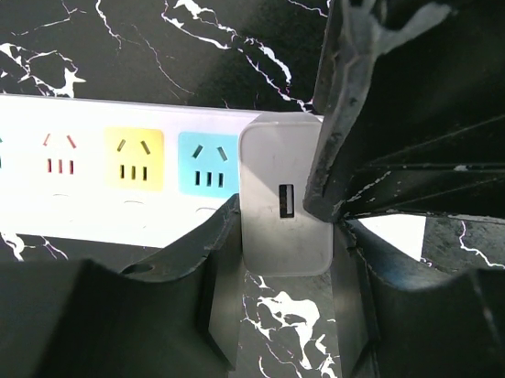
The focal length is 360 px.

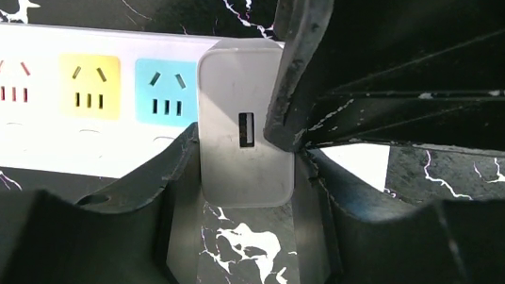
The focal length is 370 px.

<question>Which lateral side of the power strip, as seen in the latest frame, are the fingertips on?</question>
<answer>Right</answer>
